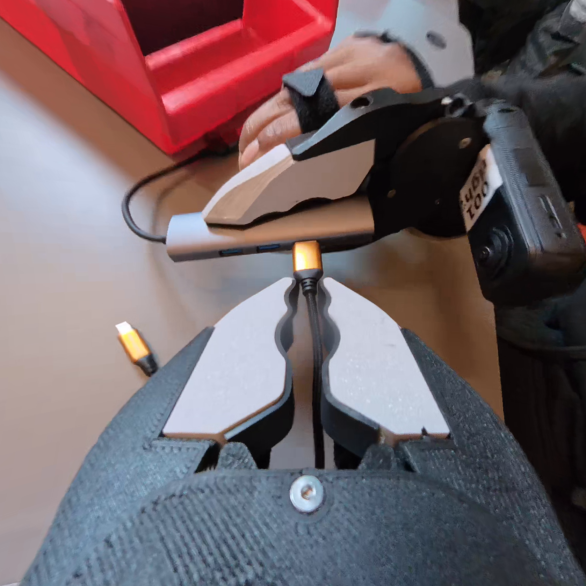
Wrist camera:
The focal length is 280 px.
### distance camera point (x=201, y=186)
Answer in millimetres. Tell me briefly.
I'd estimate 244 mm.

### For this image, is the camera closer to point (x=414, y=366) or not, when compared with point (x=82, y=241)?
Yes.

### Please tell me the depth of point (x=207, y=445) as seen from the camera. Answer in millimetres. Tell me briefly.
62 mm from the camera.

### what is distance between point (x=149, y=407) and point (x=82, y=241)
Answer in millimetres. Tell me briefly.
Somewhere around 187 mm.

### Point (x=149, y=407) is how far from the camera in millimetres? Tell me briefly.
I'd estimate 70 mm.

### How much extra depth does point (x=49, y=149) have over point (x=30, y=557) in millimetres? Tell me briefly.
Estimated 81 mm.

